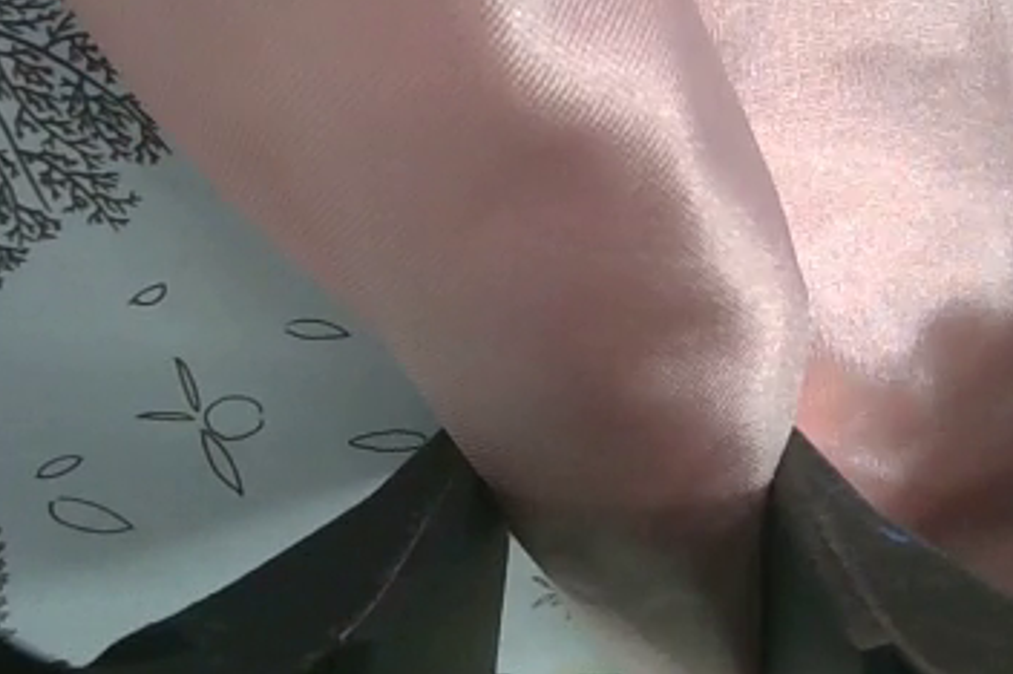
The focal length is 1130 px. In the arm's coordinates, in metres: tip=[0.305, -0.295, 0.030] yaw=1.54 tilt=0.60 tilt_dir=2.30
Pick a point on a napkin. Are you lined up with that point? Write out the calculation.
Napkin: at (1005, 93)
Spot straight below the gripper: (626, 440)
Error right in the image ≈ 0.063 m
Error up in the image ≈ 0.037 m
Image right, in the arm's axes = (cos(yaw), sin(yaw)) = (cos(1.54), sin(1.54)) = (0.031, 1.000)
Image up, in the arm's axes = (-sin(yaw), cos(yaw)) = (-1.000, 0.031)
Move = error right × image right + error up × image up = 0.063 × (0.031, 1.000) + 0.037 × (-1.000, 0.031) = (-0.035, 0.064) m
Goal = tip + move = (0.305, -0.295) + (-0.035, 0.064) = (0.270, -0.231) m
Distance to move = √((-0.035)² + 0.064²) = 0.073 m
Lined up (within 0.02 m)? 0.073 ≥ 0.02, so no
